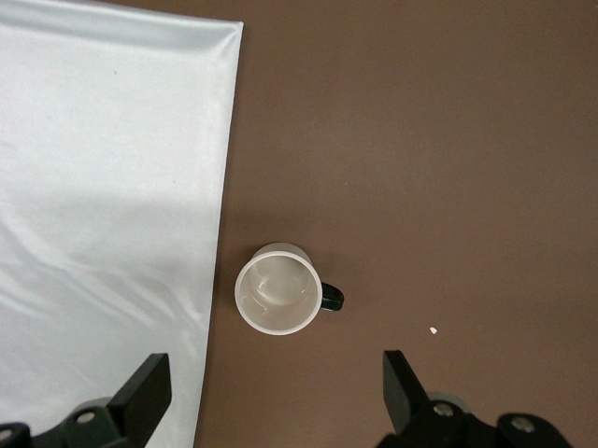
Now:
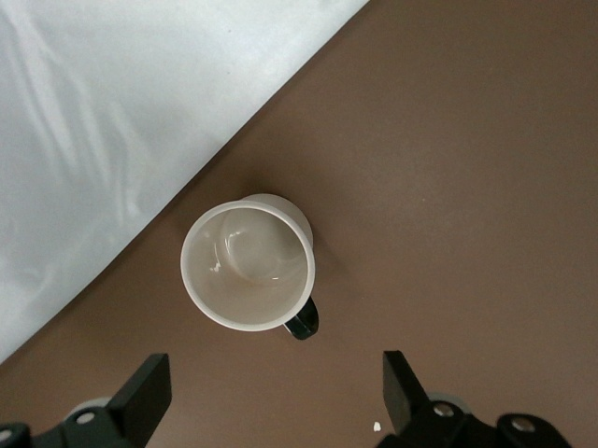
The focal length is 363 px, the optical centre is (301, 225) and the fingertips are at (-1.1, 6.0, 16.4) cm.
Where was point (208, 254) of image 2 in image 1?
[255, 306]
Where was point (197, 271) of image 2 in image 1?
[257, 318]
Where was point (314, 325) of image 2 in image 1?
[340, 296]
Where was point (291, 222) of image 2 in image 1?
[285, 253]
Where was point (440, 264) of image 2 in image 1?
[385, 208]
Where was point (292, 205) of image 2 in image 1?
[279, 243]
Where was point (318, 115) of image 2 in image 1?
[254, 186]
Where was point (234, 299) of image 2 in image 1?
[286, 317]
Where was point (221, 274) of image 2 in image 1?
[271, 311]
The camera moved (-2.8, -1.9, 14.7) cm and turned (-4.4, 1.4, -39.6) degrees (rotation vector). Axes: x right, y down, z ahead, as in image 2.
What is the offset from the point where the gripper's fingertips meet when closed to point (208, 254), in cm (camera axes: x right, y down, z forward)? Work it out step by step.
Same point in image 1: (255, 306)
Lens distortion: small
Without the rotation = (255, 306) rotated by (4.4, -1.4, 39.6) degrees = (215, 229)
Disparity in y = 229 - 254 = -25 px
Pixels from centre = 229 - 225 = 4 px
Depth = (focal length * move down - pixels from centre * move ahead) / disparity = (363 * (-1.9) - 4 * 14.7) / (-25) = (-689.7 - 58.8) / (-25) = -748.5 / (-25) = 29.9 cm
Right of the camera = (x - centre x) * depth / focal length = (208 - 301) * 29.9 / 363 = -7.7 cm
Down from the camera = (y - centre y) * depth / focal length = (254 - 225) * 29.9 / 363 = 2.4 cm
From the fingertips = (right, down, depth) - fingertips = (-7.7, 2.4, 29.9) - (-1.1, 6.0, 16.4) = (-6.6, -3.6, 13.5) cm
Is that point where the fingertips would close? no
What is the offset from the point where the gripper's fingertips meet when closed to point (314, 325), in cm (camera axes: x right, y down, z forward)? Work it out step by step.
Same point in image 1: (340, 296)
Lens distortion: small
Without the rotation = (340, 296) rotated by (4.4, -1.4, 39.6) degrees = (287, 275)
Disparity in y = 275 - 325 = -50 px
Pixels from centre = 275 - 225 = 50 px
Depth = (focal length * move down - pixels from centre * move ahead) / disparity = (363 * (-1.9) - 50 * 14.7) / (-50) = (-689.7 - 735) / (-50) = -1424.7 / (-50) = 28.5 cm
Right of the camera = (x - centre x) * depth / focal length = (314 - 301) * 28.5 / 363 = 1.0 cm
Down from the camera = (y - centre y) * depth / focal length = (325 - 225) * 28.5 / 363 = 7.9 cm
From the fingertips = (right, down, depth) - fingertips = (1.0, 7.9, 28.5) - (-1.1, 6.0, 16.4) = (2.1, 1.9, 12.1) cm
Is that point where the fingertips would close? no
